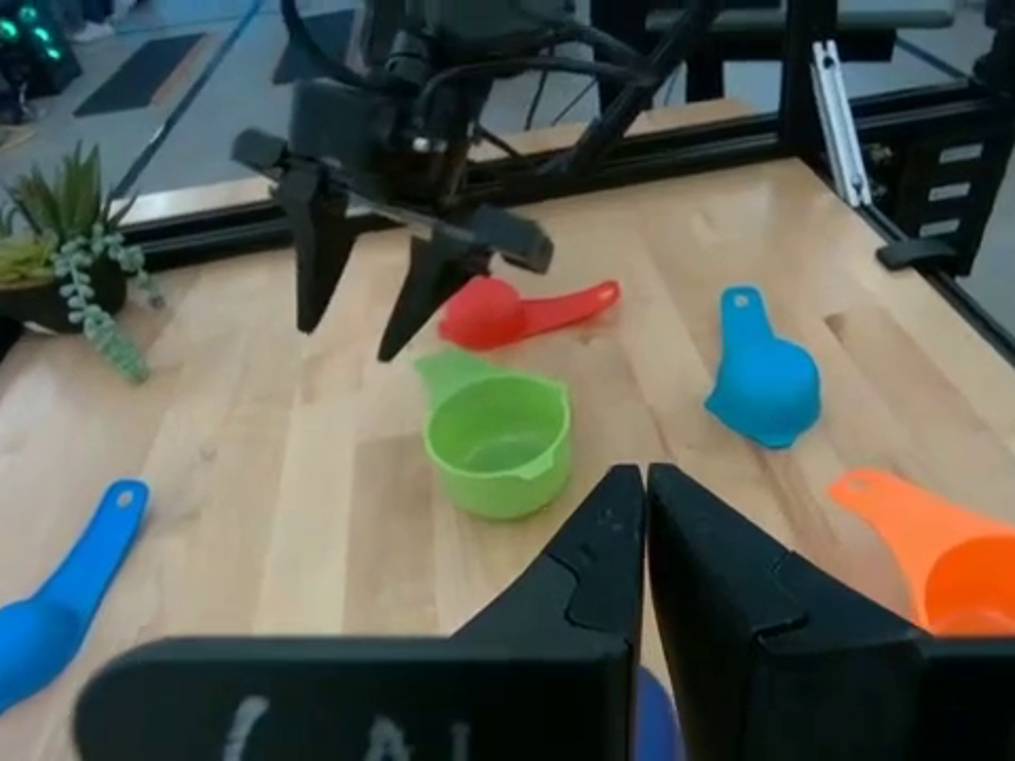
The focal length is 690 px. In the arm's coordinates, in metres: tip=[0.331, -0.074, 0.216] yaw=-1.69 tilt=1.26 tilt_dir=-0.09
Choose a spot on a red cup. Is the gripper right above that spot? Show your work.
Red cup: at (517, 316)
Spot straight below the gripper: below the picture
Error right in the picture ≈ -0.075 m
Error up in the picture ≈ 0.352 m
Picture right, in the arm's axes = (cos(yaw), sin(yaw)) = (cos(-1.69), sin(-1.69)) = (-0.119, -0.993)
Picture up, in the arm's axes = (-sin(yaw), cos(yaw)) = (0.993, -0.119)
Move = error right · picture right + error up · picture up = -0.075 · (-0.119, -0.993) + 0.352 · (0.993, -0.119) = (0.358, 0.033) m
Target = tip + move = (0.331, -0.074) + (0.358, 0.033) = (0.689, -0.041) m
Length of the move = √(0.358² + 0.033²) = 0.360 m
Lined up (within 0.02 m)? 0.360 ≥ 0.02, so no
